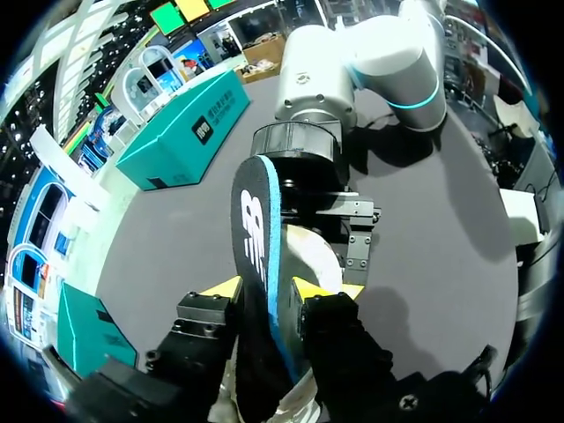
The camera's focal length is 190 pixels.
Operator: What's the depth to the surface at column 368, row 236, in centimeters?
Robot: Roughly 14.4 cm
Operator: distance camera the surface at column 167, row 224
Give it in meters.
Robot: Roughly 0.357 m
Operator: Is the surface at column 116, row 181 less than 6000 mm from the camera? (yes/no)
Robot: Yes
